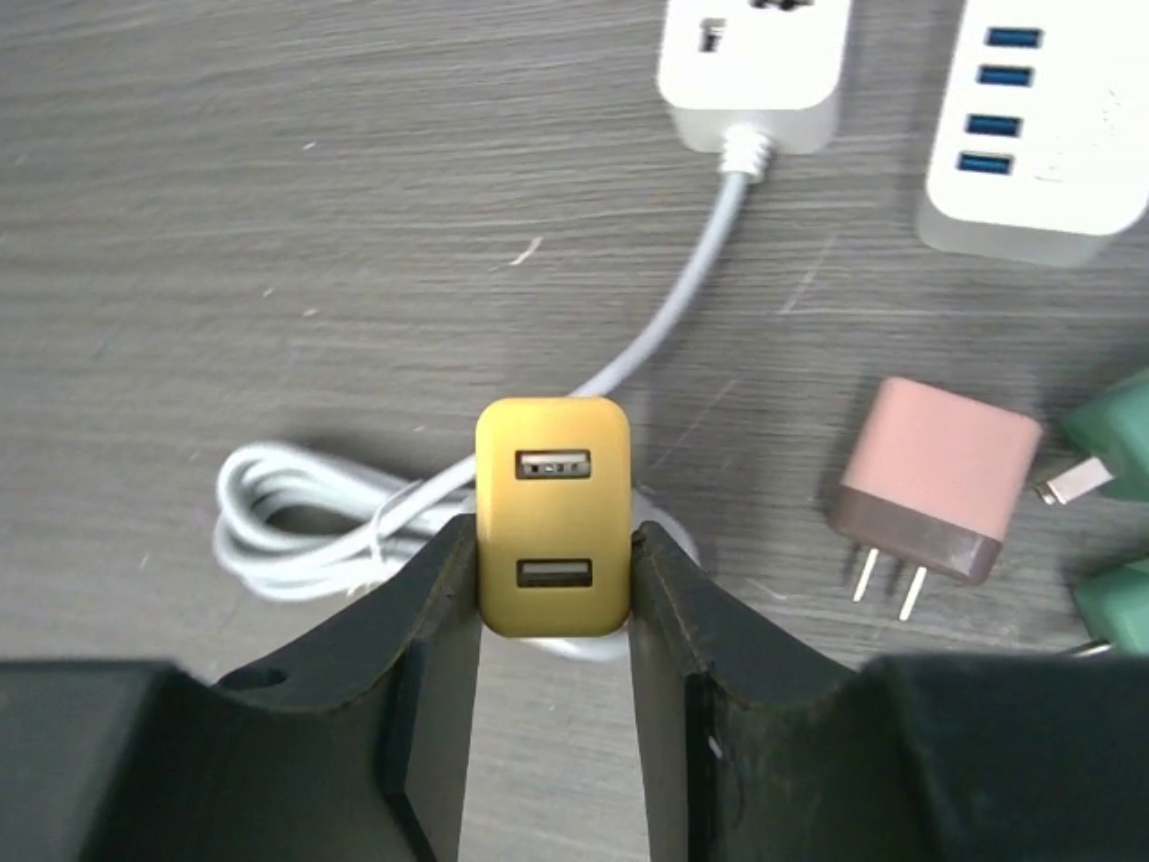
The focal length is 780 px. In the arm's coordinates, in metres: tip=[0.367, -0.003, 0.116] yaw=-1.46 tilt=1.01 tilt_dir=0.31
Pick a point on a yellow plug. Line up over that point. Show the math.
Yellow plug: pixel (553, 440)
Where the gripper would land: (553, 534)
Error right in the image ≈ 0.007 m
Error up in the image ≈ 0.015 m
Image right, in the arm's axes = (cos(yaw), sin(yaw)) = (cos(-1.46), sin(-1.46)) = (0.111, -0.994)
Image up, in the arm's axes = (-sin(yaw), cos(yaw)) = (0.994, 0.111)
Move = error right × image right + error up × image up = 0.007 × (0.111, -0.994) + 0.015 × (0.994, 0.111) = (0.016, -0.005) m
Goal = tip + move = (0.367, -0.003) + (0.016, -0.005) = (0.383, -0.008) m
Length of the move = √(0.016² + (-0.005)²) = 0.017 m
Lined up before moving (within 0.02 m)? 0.017 < 0.02, so yes
